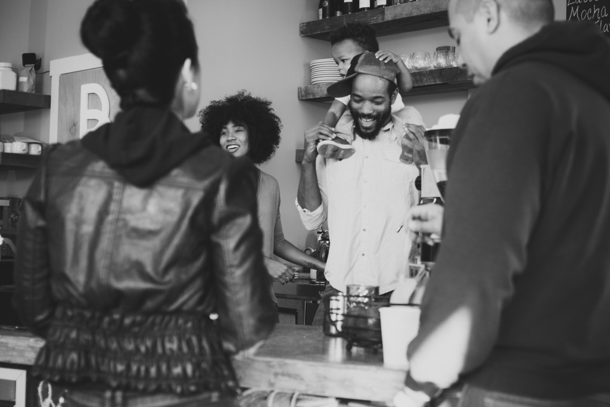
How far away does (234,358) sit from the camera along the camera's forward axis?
5.80 ft

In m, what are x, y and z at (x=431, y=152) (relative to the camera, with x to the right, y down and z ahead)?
(0.33, -0.13, 1.72)

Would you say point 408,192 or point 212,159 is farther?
point 408,192

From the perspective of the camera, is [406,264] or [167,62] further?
[406,264]

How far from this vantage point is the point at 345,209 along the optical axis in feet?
9.78

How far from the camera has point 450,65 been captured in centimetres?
420

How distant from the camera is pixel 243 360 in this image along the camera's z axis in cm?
174

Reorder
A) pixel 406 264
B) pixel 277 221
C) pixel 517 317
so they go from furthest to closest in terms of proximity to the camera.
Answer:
pixel 277 221 > pixel 406 264 > pixel 517 317

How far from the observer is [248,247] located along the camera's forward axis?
1281mm

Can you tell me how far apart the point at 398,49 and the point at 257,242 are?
386cm

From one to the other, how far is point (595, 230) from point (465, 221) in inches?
9.5

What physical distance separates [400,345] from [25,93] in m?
4.21

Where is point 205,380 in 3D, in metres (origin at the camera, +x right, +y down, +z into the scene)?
(-0.19, 0.34, 1.26)

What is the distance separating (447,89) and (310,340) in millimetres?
2978

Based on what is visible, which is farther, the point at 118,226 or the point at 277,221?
the point at 277,221

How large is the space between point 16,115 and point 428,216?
4760 mm

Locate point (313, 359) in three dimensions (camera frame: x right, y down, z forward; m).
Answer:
(0.02, 0.40, 1.70)

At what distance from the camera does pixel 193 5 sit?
4.23 meters

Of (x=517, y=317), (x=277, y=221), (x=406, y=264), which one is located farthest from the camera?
(x=277, y=221)

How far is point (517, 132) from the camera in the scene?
3.62 ft

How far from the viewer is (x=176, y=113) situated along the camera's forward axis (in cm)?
138

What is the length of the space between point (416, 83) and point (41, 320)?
3370 millimetres

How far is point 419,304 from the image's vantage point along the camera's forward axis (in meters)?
1.67
